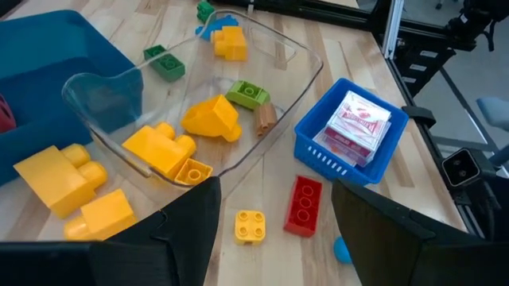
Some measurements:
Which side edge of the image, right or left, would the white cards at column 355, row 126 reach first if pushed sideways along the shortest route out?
right
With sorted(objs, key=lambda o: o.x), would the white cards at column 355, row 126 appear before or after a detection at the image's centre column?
after
